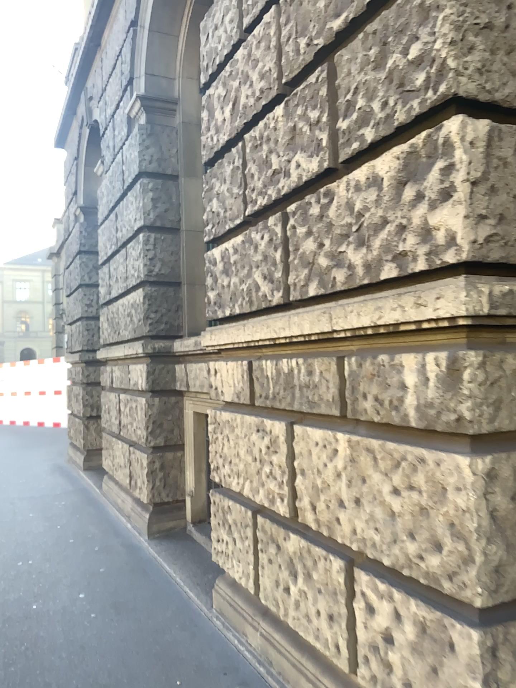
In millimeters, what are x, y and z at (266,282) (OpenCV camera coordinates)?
(47, -277, 2928)

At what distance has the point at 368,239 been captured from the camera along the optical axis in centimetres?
213

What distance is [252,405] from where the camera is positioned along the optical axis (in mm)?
3146

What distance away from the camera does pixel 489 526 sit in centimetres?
167

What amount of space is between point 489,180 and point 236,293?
1774 mm

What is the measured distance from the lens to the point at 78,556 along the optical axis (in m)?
4.76

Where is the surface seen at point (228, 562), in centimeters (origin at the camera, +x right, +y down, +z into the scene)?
(-17, 136, 346)

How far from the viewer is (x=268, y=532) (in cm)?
296

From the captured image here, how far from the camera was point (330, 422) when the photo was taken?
2.42 metres

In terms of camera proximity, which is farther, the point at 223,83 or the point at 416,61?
the point at 223,83

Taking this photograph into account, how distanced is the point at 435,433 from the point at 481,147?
913 millimetres

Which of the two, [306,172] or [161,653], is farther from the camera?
[161,653]

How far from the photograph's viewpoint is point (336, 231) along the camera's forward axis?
92.2 inches

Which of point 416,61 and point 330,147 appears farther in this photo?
point 330,147

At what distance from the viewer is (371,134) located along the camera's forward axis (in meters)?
2.12

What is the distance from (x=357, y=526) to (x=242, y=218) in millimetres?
1803

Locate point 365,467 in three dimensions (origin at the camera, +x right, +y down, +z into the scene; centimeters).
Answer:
(40, 49, 213)

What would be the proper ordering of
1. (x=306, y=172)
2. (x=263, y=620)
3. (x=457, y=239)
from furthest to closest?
(x=263, y=620)
(x=306, y=172)
(x=457, y=239)

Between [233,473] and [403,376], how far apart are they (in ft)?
5.59

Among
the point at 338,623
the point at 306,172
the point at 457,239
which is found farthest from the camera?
the point at 306,172

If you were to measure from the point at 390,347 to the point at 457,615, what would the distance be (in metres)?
0.89

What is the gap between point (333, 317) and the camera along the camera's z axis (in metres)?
2.34

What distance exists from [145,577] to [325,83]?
3535 millimetres
